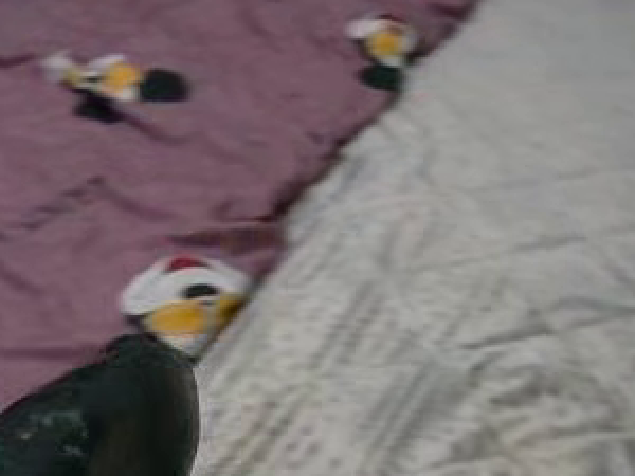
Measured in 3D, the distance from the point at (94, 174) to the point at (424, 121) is 33.1 centimeters.
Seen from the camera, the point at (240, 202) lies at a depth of 71.4 centimeters.
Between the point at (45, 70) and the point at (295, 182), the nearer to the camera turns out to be the point at (295, 182).
